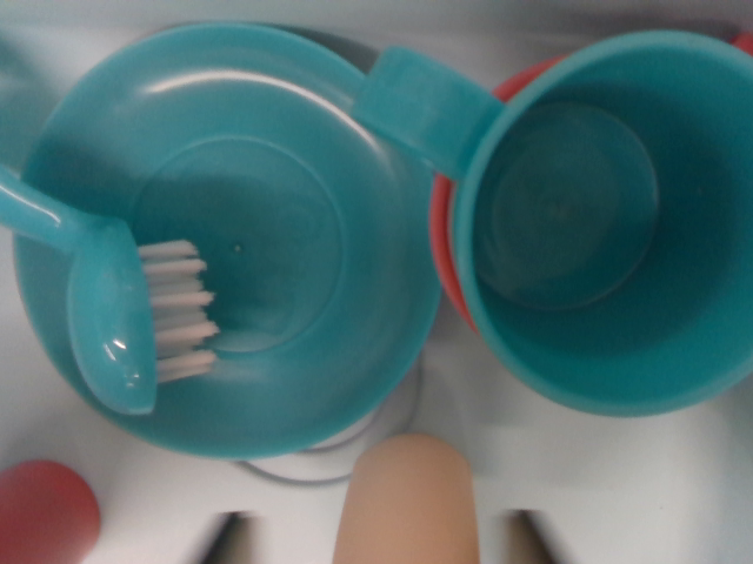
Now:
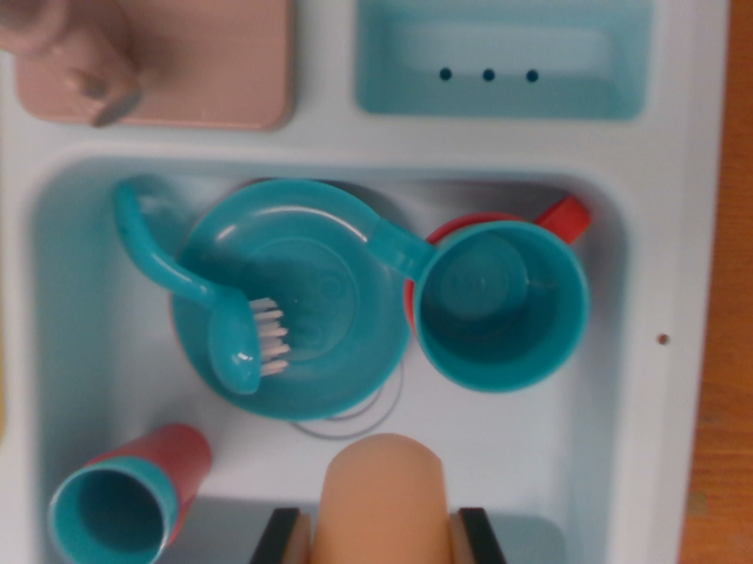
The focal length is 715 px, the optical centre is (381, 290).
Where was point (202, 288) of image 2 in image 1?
[56, 218]
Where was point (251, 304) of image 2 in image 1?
[146, 249]
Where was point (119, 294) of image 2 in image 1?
out of view
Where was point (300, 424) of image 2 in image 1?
[252, 463]
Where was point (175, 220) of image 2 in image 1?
[25, 109]
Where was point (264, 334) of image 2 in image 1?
[167, 302]
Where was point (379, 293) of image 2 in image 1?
[383, 229]
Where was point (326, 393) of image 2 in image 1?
[292, 407]
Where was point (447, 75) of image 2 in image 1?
out of view
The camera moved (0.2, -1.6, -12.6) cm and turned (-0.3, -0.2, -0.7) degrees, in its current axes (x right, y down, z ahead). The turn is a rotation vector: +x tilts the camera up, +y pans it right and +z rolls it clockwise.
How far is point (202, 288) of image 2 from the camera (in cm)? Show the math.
In image 1: (56, 218)
Lens distortion: small
Without the rotation = (56, 218) rotated by (0.3, 0.2, 0.7) degrees = (60, 210)
Parallax in x = 60 − 202 = -142 px
Pixels from centre = 60 − 381 = -321 px
Depth = (focal length × move right − pixels from centre × move ahead) / parallax = (715 × 0.2 − (-321) × (-12.6)) / (-142) = (143 − 4044.6) / (-142) = -3901.6 / (-142) = 27.5 cm
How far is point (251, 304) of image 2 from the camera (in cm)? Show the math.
In image 1: (146, 249)
Lens distortion: small
Without the rotation = (146, 249) rotated by (0.3, 0.2, 0.7) degrees = (149, 242)
Parallax in x = 149 − 251 = -102 px
Pixels from centre = 149 − 381 = -232 px
Depth = (focal length × move right − pixels from centre × move ahead) / parallax = (715 × 0.2 − (-232) × (-12.6)) / (-102) = (143 − 2923.2) / (-102) = -2780.2 / (-102) = 27.3 cm
